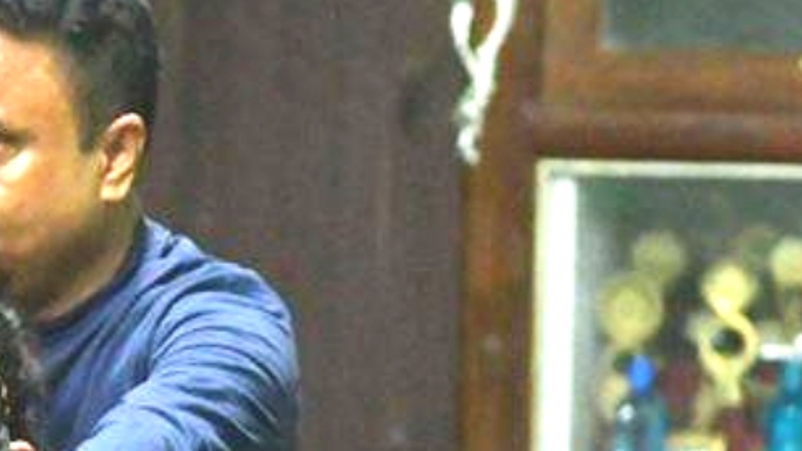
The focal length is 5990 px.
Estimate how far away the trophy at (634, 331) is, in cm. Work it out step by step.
Opposite edges: (615, 273), (614, 405)
Physical span ≈ 20.2 cm
Span in pixels = √((615 − 614)² + (405 − 273)²) = 132 px
Distance = focal length × physical span / span in pixels = 5990 × 20.2 / 132 = 916.7 cm
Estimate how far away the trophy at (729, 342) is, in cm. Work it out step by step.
Opposite edges: (723, 258), (723, 408)
Physical span ≈ 22.6 cm
Span in pixels = 408 − 258 = 150 px
Distance = focal length × physical span / span in pixels = 5990 × 22.6 / 150 = 902.5 cm
